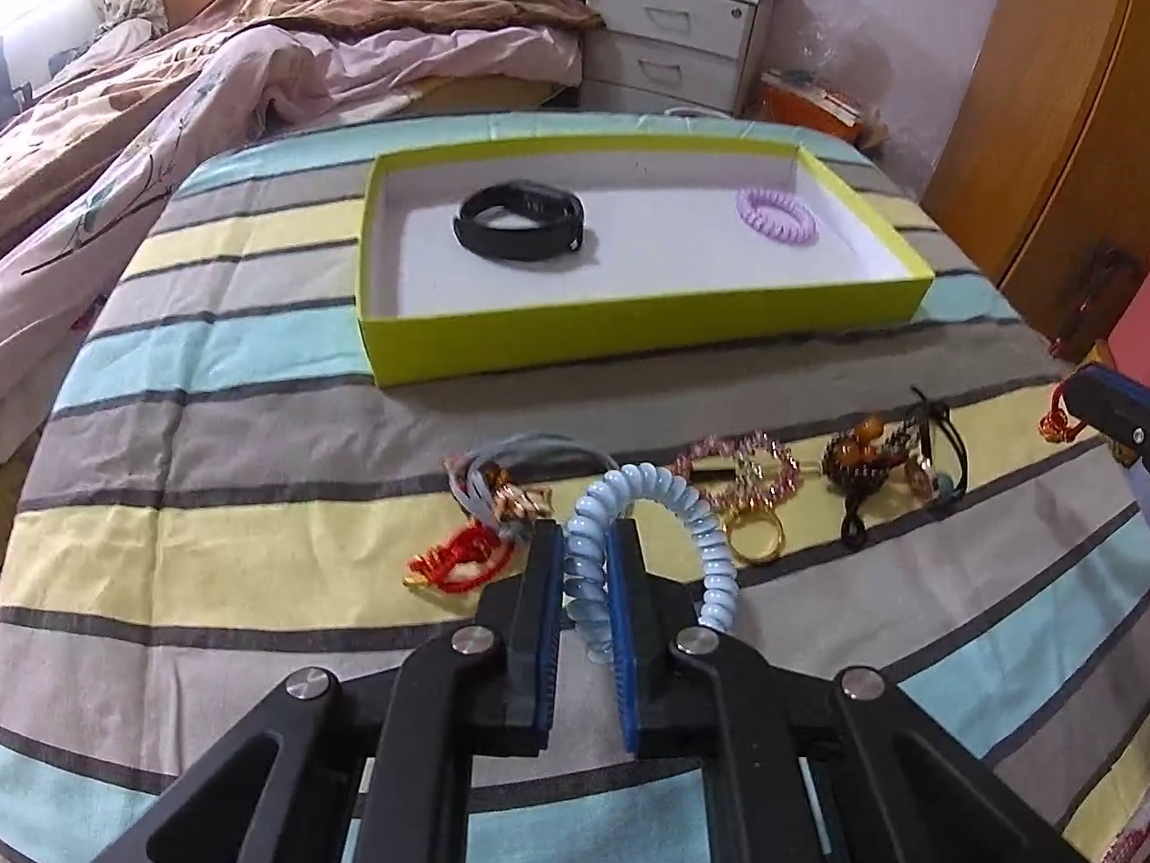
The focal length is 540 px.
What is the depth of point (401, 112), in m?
0.756
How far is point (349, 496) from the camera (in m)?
0.166
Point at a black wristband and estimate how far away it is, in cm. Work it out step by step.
Pixel: (557, 216)
Edge pixels: (453, 220), (583, 220)
Size in the image = 583 - 453 = 130 px
Physical size ≈ 6.4 cm
Depth = focal length · physical size / size in the image = 540 · 6.4 / 130 = 26.6 cm
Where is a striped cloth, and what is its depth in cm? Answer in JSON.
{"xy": [227, 504], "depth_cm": 15.5}
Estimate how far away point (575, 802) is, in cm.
11.4
